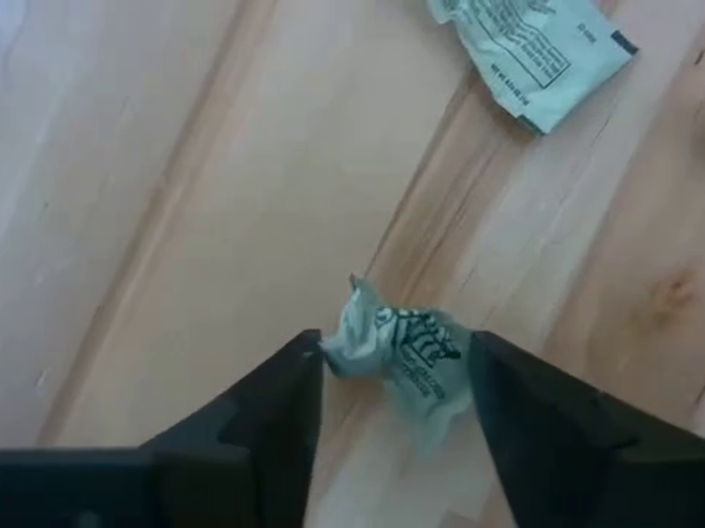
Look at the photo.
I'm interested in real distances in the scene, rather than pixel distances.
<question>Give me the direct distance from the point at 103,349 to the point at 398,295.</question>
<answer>0.076 m</answer>
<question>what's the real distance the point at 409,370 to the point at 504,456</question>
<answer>0.027 m</answer>
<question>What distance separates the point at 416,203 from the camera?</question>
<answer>0.113 m</answer>
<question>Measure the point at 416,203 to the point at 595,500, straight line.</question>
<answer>0.071 m</answer>
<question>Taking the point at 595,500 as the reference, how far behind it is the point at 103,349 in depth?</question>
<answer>0.060 m</answer>
